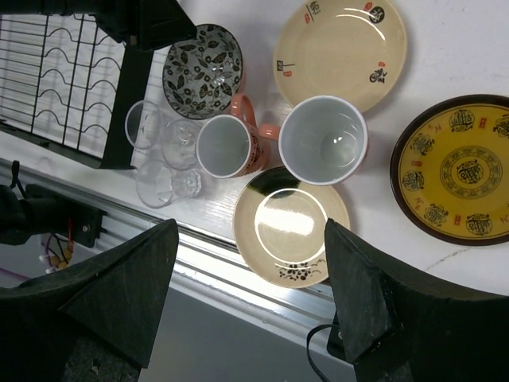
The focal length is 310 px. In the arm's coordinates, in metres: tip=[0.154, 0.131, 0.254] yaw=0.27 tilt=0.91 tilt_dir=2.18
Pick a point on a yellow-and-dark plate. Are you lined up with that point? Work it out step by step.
Yellow-and-dark plate: at (453, 179)
Going straight down, the gripper lands at: (339, 197)
Gap right in the image: about 0.119 m
Gap up in the image: about 0.021 m
Image right, in the arm's axes = (cos(yaw), sin(yaw)) = (cos(0.27), sin(0.27)) = (0.964, 0.267)
Image up, in the arm's axes = (-sin(yaw), cos(yaw)) = (-0.267, 0.964)
Move = gap right * image right + gap up * image up = 0.119 * (0.964, 0.267) + 0.021 * (-0.267, 0.964) = (0.109, 0.052) m
Target = tip + move = (0.154, 0.131) + (0.109, 0.052) = (0.263, 0.183) m
Distance to move = sqrt(0.109^2 + 0.052^2) = 0.121 m
Lined up (within 0.02 m)? 0.121 >= 0.02, so no
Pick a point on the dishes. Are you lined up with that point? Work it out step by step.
Dishes: at (250, 231)
Going straight down, the gripper lands at: (339, 197)
Gap right in the image: about -0.117 m
Gap up in the image: about -0.049 m
Image right, in the arm's axes = (cos(yaw), sin(yaw)) = (cos(0.27), sin(0.27)) = (0.964, 0.267)
Image up, in the arm's axes = (-sin(yaw), cos(yaw)) = (-0.267, 0.964)
Move = gap right * image right + gap up * image up = -0.117 * (0.964, 0.267) + (-0.049) * (-0.267, 0.964) = (-0.100, -0.078) m
Target = tip + move = (0.154, 0.131) + (-0.100, -0.078) = (0.054, 0.053) m
Distance to move = sqrt((-0.100)^2 + (-0.078)^2) = 0.127 m
Lined up (within 0.02 m)? 0.127 >= 0.02, so no
